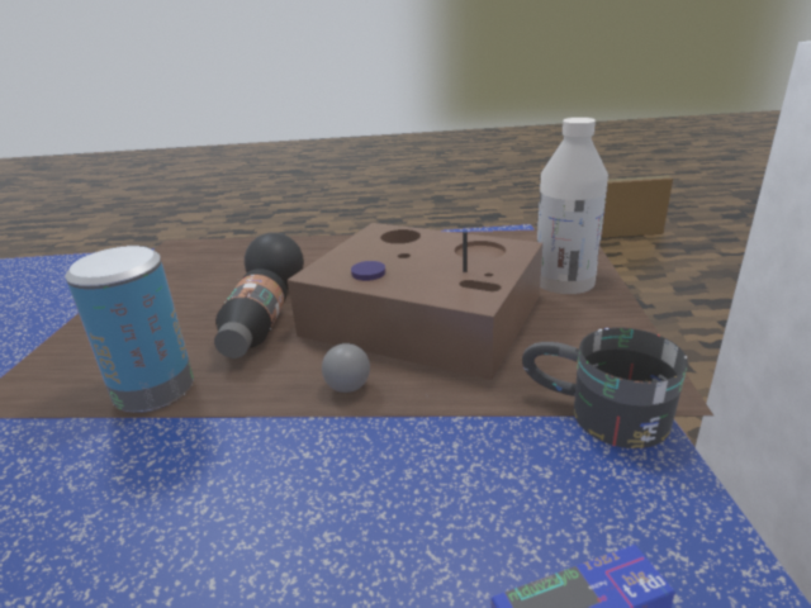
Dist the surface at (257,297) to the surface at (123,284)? approximately 14 cm
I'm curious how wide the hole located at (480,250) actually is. approximately 5 cm
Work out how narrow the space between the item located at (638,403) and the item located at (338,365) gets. approximately 12 cm
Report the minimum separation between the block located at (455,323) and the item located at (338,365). approximately 3 cm
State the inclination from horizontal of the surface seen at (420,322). approximately 90°
